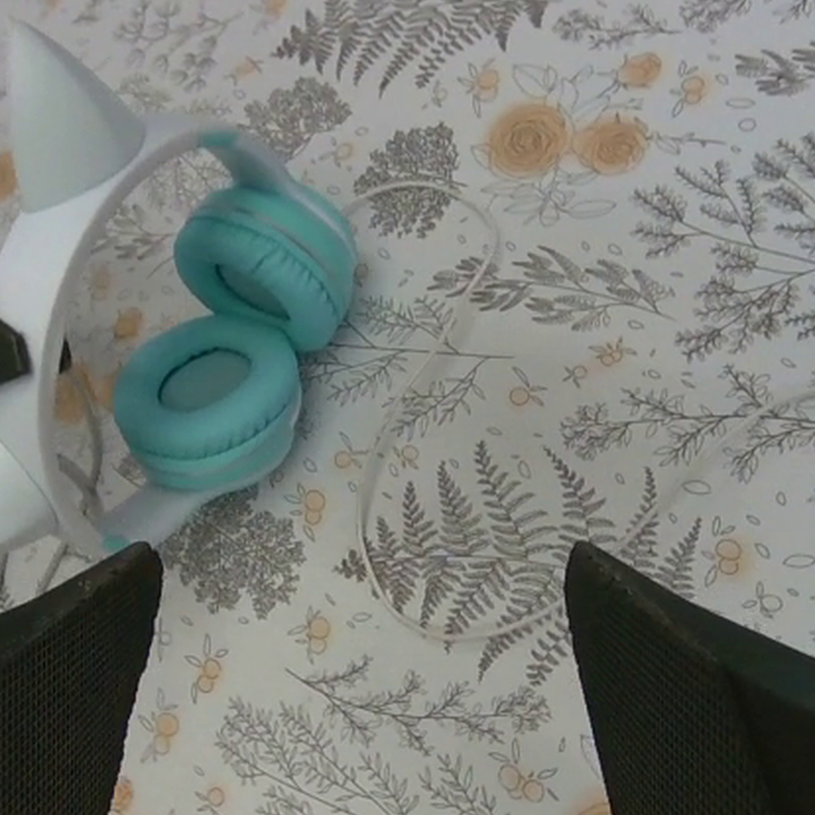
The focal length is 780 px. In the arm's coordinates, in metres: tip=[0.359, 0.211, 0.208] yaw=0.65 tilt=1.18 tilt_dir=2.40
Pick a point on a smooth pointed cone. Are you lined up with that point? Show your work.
Smooth pointed cone: pixel (75, 136)
Spot straight below the gripper: (550, 623)
Gap right in the picture: about -0.097 m
Gap up in the picture: about 0.132 m
Picture right, in the arm's axes = (cos(yaw), sin(yaw)) = (cos(0.65), sin(0.65)) = (0.796, 0.605)
Picture up, in the arm's axes = (-sin(yaw), cos(yaw)) = (-0.605, 0.796)
Move = gap right * picture right + gap up * picture up = -0.097 * (0.796, 0.605) + 0.132 * (-0.605, 0.796) = (-0.157, 0.046) m
Goal = tip + move = (0.359, 0.211) + (-0.157, 0.046) = (0.202, 0.257) m
Distance to move = sqrt((-0.157)^2 + 0.046^2) = 0.164 m
Lined up (within 0.02 m)? 0.164 >= 0.02, so no
